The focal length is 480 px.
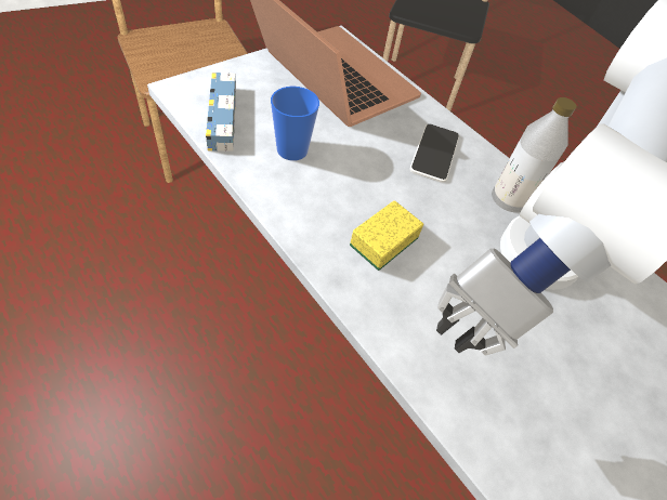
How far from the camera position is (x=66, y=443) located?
1433 mm

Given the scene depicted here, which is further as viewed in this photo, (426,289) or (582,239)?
(426,289)

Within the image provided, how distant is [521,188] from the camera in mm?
814

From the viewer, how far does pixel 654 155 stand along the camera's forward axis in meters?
0.415

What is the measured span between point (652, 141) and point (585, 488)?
435mm

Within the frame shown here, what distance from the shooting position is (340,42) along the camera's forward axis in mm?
1100

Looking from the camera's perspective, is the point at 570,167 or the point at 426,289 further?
the point at 426,289

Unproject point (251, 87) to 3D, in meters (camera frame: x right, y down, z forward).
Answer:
(-0.170, -0.340, 0.988)

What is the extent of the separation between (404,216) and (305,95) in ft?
0.912

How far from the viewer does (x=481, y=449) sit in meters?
0.620

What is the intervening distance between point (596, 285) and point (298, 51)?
0.678 meters

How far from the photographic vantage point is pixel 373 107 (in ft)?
3.195

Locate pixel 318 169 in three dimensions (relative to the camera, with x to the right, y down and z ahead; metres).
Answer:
(-0.026, -0.148, 0.872)

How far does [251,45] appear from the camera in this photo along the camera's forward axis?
2675 millimetres

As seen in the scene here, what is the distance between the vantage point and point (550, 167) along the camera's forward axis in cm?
77.3

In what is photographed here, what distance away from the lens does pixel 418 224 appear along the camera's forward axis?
0.769 metres

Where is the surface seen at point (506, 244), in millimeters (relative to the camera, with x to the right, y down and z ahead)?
(284, -10, 784)

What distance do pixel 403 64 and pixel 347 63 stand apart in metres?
1.848

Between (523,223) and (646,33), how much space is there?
1.257 ft

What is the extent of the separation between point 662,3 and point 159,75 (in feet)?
5.352
